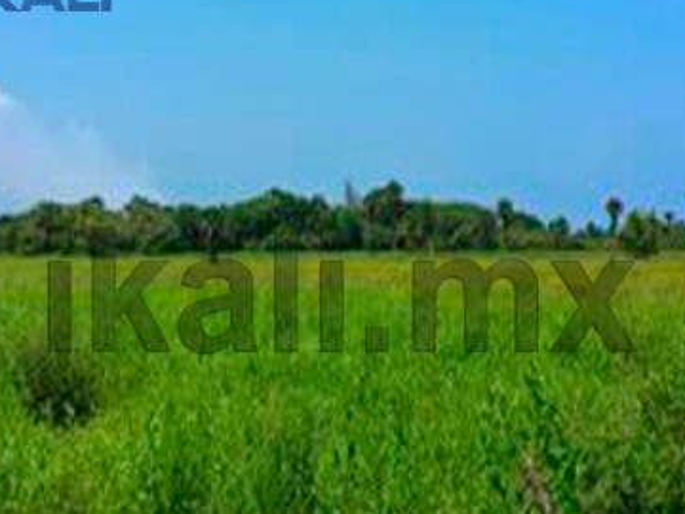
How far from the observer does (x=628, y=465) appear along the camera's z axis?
613cm

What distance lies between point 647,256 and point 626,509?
196 feet

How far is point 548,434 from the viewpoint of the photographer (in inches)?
263

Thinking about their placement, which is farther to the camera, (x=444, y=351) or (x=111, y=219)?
(x=111, y=219)

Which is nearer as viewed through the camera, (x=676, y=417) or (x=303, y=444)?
(x=676, y=417)

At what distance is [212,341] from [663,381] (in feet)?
34.8

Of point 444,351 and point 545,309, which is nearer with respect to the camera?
point 444,351

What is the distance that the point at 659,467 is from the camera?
6085 mm

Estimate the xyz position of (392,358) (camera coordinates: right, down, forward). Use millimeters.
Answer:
(539, 1087, 14790)

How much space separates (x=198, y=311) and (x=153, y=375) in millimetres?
6931

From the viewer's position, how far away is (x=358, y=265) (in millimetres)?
46061

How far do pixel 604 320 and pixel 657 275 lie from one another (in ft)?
48.2

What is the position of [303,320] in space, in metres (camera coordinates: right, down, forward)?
(-0.57, 0.92, 19.94)

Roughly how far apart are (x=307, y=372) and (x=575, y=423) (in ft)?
24.6

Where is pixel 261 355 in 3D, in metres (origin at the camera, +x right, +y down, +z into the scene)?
(-0.90, 1.08, 15.29)

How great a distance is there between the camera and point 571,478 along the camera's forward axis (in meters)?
6.23

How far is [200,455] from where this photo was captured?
8985 millimetres

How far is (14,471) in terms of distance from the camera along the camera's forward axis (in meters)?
8.50

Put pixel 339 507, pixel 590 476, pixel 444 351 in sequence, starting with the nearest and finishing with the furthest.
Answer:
pixel 590 476 → pixel 339 507 → pixel 444 351

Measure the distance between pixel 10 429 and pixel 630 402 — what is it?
5.55 meters

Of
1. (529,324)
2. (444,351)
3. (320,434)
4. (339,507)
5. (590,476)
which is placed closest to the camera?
(590,476)

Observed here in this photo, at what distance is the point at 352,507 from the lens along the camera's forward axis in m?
8.10

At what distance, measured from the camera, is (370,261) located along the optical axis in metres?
52.7
